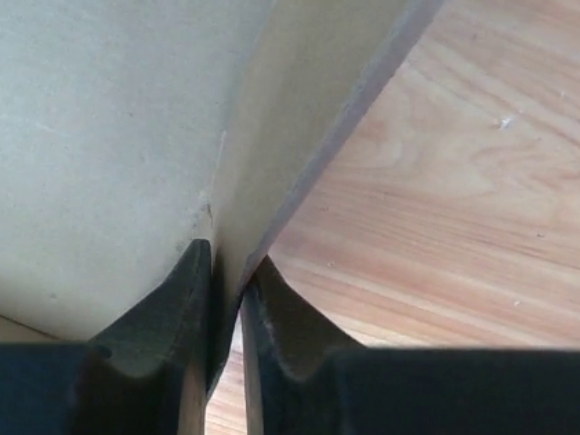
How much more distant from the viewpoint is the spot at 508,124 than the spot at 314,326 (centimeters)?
6.8 cm
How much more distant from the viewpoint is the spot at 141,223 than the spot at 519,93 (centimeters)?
2.5 cm
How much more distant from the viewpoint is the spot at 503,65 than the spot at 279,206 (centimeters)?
3.7 cm
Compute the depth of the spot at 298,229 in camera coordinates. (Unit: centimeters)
17.9 cm
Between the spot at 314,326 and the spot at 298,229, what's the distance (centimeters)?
9.0 cm
